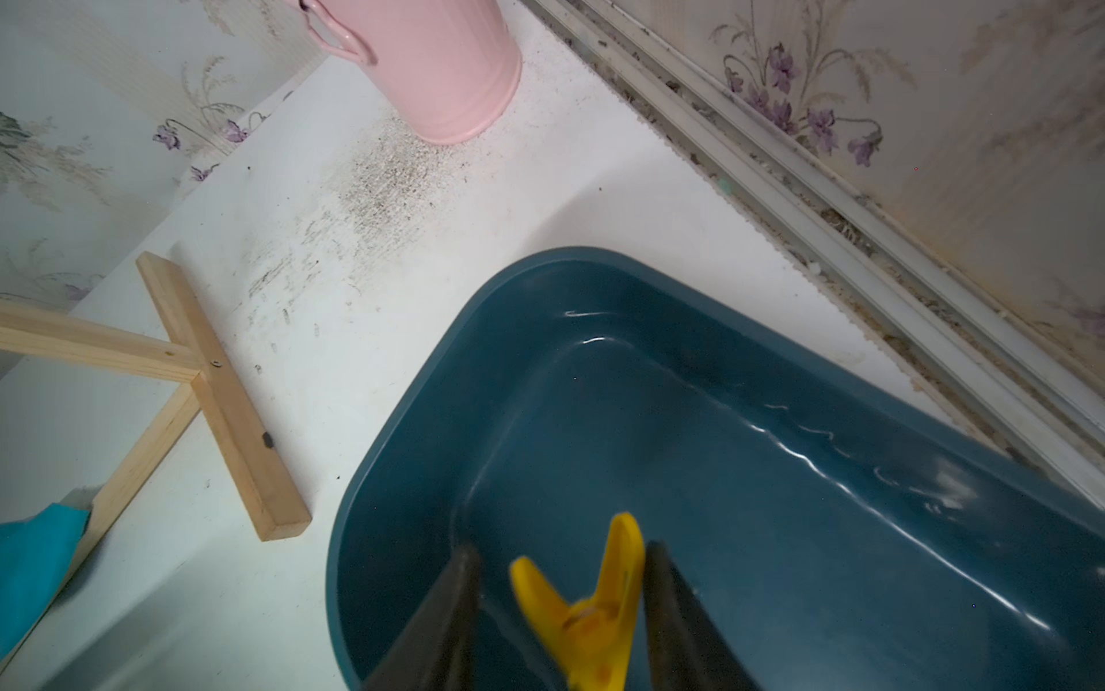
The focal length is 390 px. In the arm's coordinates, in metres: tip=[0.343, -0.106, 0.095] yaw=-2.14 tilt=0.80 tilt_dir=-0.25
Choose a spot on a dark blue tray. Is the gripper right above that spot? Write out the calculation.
Dark blue tray: at (880, 557)
Where the gripper would land: (617, 521)
Offset right in the picture: about 0.096 m
Offset up in the picture: about -0.007 m
Picture right, in the arm's axes = (cos(yaw), sin(yaw)) = (cos(-2.14), sin(-2.14)) = (-0.539, -0.842)
Picture up, in the arm's axes = (-sin(yaw), cos(yaw)) = (0.842, -0.539)
Move = offset right * picture right + offset up * picture up = 0.096 * (-0.539, -0.842) + (-0.007) * (0.842, -0.539) = (-0.058, -0.077) m
Goal = tip + move = (0.343, -0.106) + (-0.058, -0.077) = (0.285, -0.183) m
Distance to move = sqrt((-0.058)^2 + (-0.077)^2) = 0.096 m
Lined up (within 0.02 m)? 0.096 >= 0.02, so no
